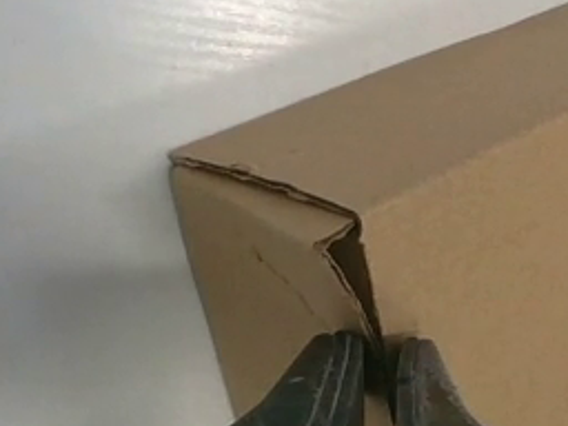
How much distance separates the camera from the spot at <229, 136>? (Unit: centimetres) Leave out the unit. 18.2
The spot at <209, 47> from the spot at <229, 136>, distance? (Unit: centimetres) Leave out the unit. 1.8
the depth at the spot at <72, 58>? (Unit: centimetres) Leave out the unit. 16.7
